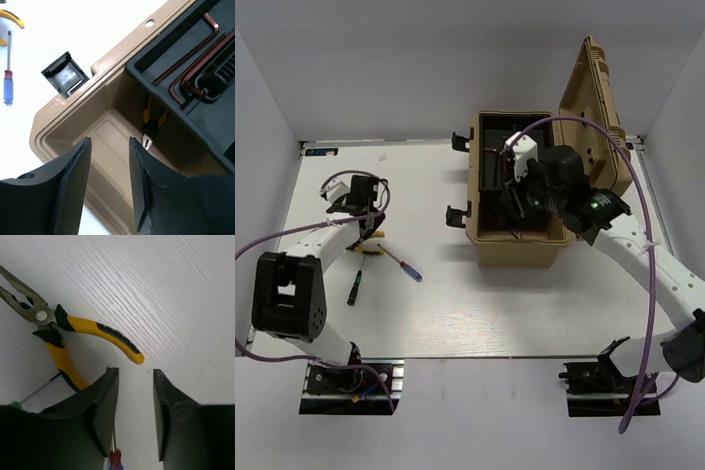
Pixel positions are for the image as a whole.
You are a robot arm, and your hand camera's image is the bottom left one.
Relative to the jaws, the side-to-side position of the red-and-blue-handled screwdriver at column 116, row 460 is 24 mm to the left.
